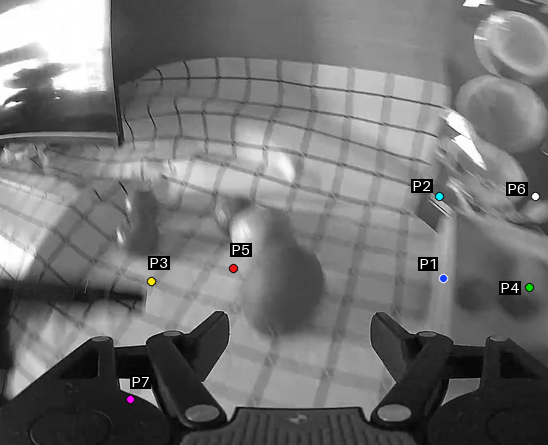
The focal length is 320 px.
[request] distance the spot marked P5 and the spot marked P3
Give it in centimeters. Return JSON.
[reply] {"answer_cm": 8.8}
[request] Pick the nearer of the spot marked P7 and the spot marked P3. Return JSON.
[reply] {"answer": "spot marked P7"}
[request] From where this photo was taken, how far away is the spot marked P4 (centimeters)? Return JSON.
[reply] {"answer_cm": 22.8}
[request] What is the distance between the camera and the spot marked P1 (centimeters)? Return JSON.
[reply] {"answer_cm": 23.1}
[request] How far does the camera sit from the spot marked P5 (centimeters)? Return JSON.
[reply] {"answer_cm": 32.9}
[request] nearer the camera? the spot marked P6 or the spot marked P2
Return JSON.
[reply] {"answer": "spot marked P6"}
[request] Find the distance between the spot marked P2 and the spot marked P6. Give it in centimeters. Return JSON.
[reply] {"answer_cm": 11.7}
